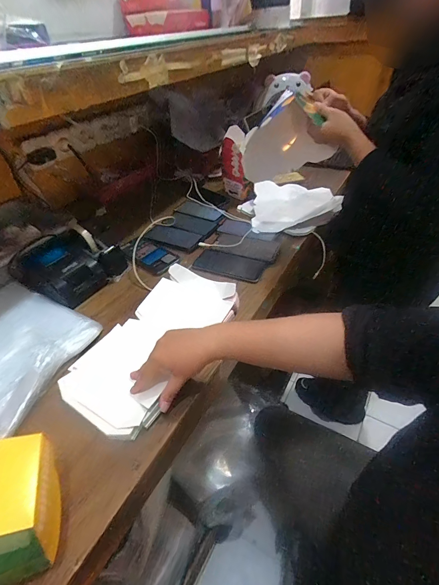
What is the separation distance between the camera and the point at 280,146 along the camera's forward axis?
83.7 centimetres

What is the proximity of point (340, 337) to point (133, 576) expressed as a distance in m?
0.735

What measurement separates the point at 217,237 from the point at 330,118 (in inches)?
14.33

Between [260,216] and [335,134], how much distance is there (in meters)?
0.353

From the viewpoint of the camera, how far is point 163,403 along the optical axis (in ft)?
1.450

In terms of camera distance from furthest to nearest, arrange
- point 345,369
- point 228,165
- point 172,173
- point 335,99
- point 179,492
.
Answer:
point 172,173, point 228,165, point 179,492, point 335,99, point 345,369

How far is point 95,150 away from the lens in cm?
88.9

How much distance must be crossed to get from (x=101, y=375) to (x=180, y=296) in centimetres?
21.0

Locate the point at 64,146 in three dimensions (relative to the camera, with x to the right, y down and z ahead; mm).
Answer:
(-441, -416, 863)

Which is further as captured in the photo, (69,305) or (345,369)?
(69,305)

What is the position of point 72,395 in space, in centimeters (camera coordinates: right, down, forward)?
(-23.1, 16.2, 47.5)

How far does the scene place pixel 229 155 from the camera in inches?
34.58

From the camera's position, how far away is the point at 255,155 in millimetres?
924

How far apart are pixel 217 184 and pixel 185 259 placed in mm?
369

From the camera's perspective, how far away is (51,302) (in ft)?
2.109

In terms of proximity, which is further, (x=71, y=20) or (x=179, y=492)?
(x=71, y=20)

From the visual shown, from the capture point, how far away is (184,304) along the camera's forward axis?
60.9 centimetres

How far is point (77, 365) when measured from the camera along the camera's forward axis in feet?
1.696

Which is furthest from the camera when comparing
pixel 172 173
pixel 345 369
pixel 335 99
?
pixel 172 173

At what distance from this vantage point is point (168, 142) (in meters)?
0.965

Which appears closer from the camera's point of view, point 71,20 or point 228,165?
point 228,165

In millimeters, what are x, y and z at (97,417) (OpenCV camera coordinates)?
(-179, 184, 445)

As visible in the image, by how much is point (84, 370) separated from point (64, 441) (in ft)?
0.363
